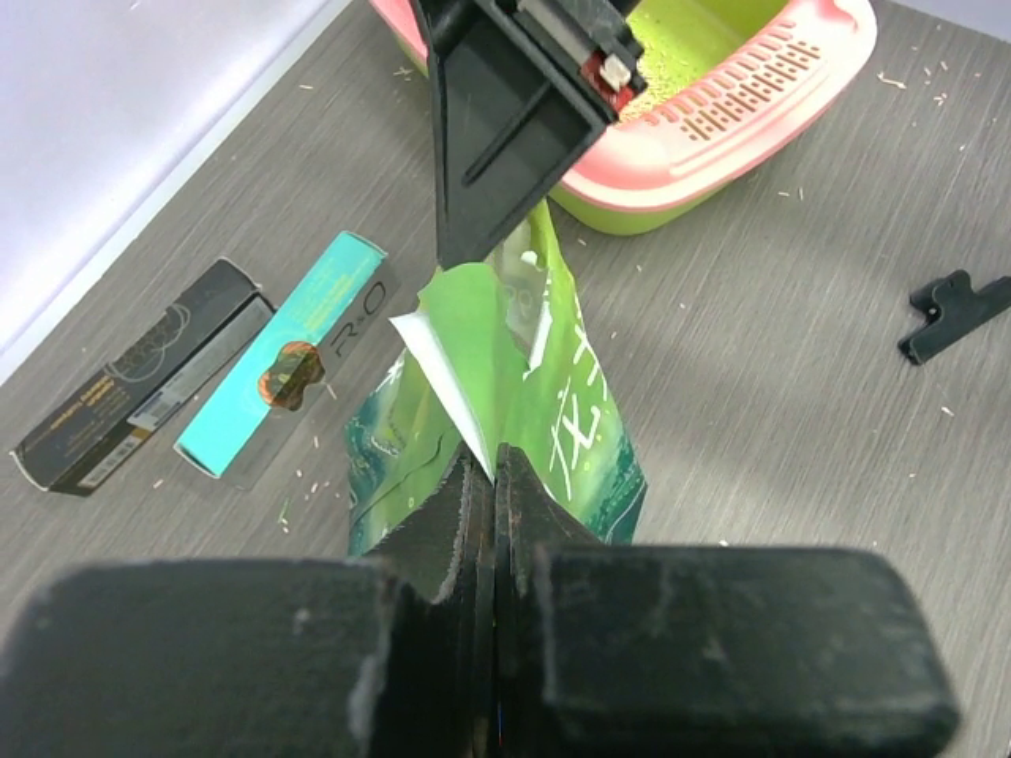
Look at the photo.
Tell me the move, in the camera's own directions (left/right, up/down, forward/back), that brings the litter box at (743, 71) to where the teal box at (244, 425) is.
Left by 0.332 meters, down by 0.242 meters, back by 0.026 meters
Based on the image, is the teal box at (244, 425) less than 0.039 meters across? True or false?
False
